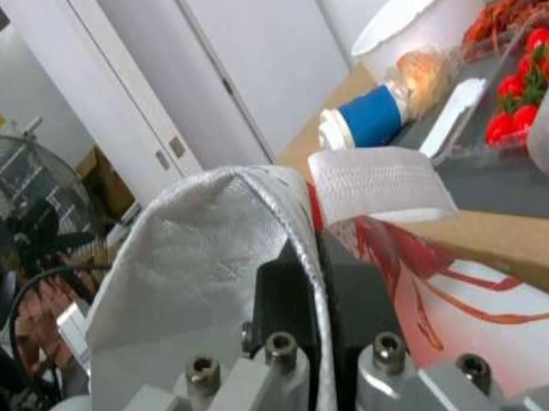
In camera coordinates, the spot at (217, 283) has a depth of 16.7 cm.
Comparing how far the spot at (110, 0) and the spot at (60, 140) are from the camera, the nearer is the spot at (110, 0).
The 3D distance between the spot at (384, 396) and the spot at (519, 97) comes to 40.1 cm.
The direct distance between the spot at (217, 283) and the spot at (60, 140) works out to 517.4 cm.
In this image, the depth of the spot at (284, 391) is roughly 8.8 cm.
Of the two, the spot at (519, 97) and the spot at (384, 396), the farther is the spot at (519, 97).
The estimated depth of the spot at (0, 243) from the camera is 112.1 cm.
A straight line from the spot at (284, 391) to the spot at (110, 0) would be 125.0 cm long.
